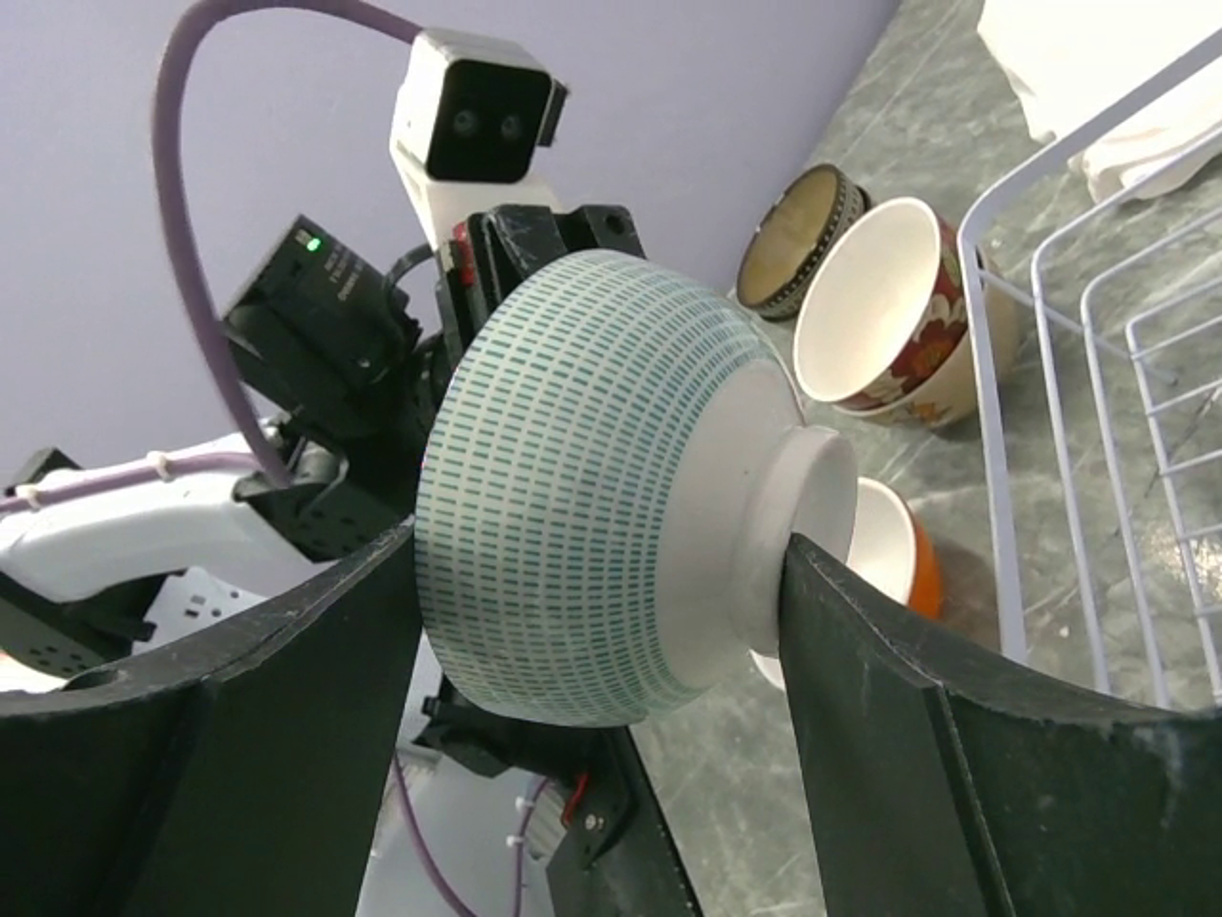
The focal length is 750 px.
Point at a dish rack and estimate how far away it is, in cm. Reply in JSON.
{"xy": [1159, 339], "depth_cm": 34.8}
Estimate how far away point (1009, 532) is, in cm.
24.3
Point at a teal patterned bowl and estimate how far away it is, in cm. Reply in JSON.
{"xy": [621, 457], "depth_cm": 13.1}
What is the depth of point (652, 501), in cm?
13.1
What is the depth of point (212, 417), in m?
0.746
